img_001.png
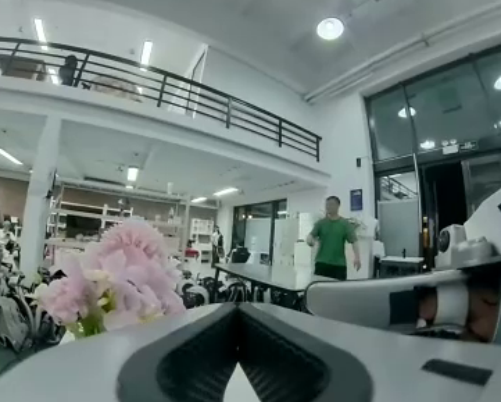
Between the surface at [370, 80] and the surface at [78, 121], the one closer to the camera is the surface at [78, 121].
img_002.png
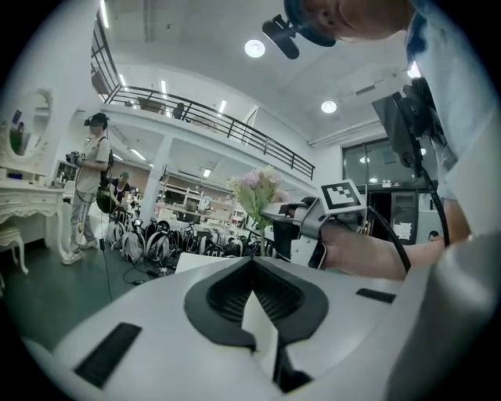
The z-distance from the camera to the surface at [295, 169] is 4.31 m.
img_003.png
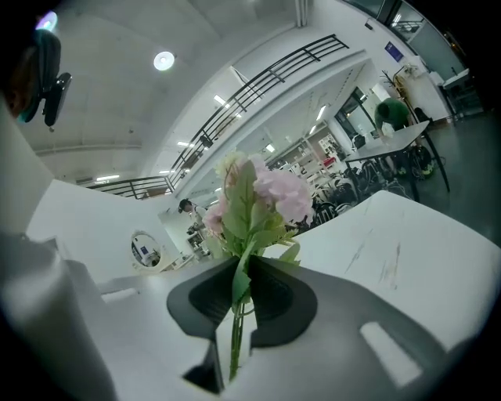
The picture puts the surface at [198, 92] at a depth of 2.94 m.
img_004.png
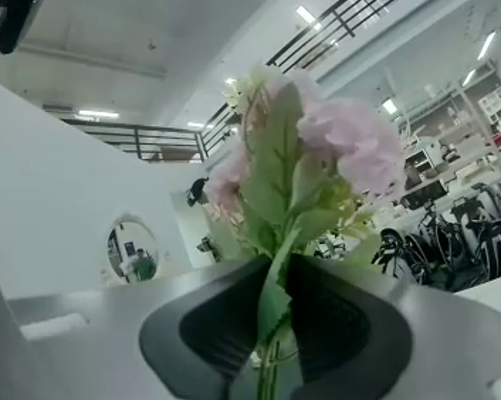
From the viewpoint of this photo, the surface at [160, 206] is 2.21 m away.
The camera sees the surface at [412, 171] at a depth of 2.08 m.
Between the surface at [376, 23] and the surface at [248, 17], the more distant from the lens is the surface at [248, 17].
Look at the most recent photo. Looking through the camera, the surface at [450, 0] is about 1.10 m away.
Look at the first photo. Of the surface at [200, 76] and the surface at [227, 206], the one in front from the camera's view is the surface at [200, 76].
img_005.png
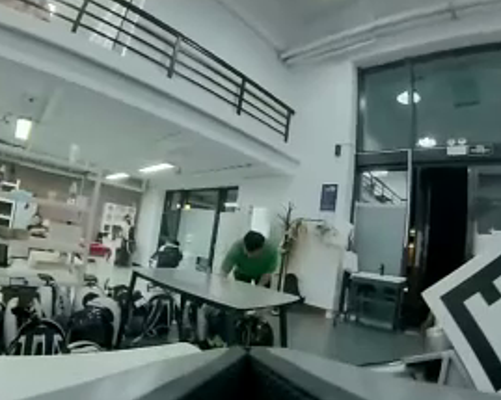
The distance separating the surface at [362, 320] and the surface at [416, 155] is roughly 2.61 m.
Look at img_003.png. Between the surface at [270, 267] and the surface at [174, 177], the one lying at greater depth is the surface at [174, 177].
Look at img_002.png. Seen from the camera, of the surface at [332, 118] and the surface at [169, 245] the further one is the surface at [332, 118].
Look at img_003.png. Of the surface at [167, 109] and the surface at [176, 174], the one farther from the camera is the surface at [176, 174].
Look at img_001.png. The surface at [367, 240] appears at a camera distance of 3.76 m.
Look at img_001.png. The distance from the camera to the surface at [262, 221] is 6.51 m.
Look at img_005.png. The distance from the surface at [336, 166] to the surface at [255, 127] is 1.44 m.
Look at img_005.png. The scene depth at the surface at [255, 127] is 4.13 m.
